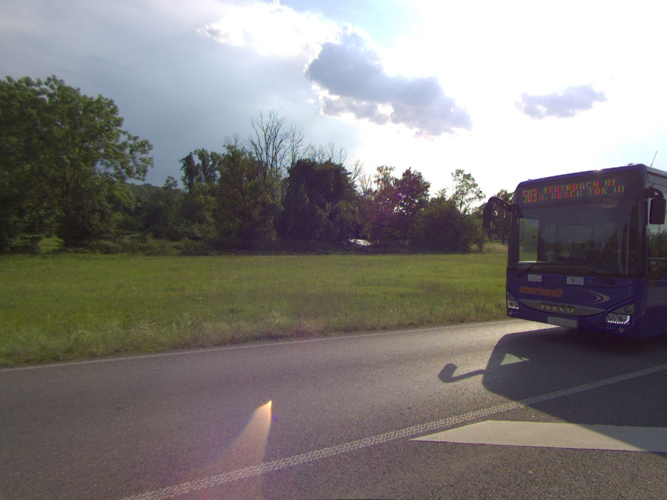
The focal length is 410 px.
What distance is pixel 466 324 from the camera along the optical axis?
27.5 ft

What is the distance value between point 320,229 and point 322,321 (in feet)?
140

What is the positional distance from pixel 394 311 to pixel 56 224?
35.1 m

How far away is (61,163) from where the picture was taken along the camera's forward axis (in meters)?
35.4

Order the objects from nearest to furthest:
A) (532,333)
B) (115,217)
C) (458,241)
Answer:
1. (532,333)
2. (115,217)
3. (458,241)

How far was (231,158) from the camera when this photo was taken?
54.5m

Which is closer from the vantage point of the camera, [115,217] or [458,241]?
[115,217]

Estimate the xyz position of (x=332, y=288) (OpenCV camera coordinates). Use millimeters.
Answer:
(-2, 1383, 15248)

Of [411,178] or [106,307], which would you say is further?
[411,178]

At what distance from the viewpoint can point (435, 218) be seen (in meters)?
63.6

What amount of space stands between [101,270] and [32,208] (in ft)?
52.9

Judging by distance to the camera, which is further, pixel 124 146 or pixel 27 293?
pixel 124 146

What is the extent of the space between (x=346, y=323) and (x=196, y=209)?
4685 centimetres

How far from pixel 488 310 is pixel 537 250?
2.30 metres

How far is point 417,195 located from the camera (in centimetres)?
6585

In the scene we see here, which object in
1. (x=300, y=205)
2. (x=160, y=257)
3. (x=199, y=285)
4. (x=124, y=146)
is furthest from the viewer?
(x=300, y=205)

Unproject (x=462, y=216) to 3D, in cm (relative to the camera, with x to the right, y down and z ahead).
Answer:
(2206, -551, 6869)

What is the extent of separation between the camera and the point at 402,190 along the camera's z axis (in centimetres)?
6660

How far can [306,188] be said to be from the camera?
54.8 meters

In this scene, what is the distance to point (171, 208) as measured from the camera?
45953 mm

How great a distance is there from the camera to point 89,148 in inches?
1401

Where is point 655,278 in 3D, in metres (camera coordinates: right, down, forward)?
(5.33, 0.46, 6.44)

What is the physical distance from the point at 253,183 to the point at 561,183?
3914 cm
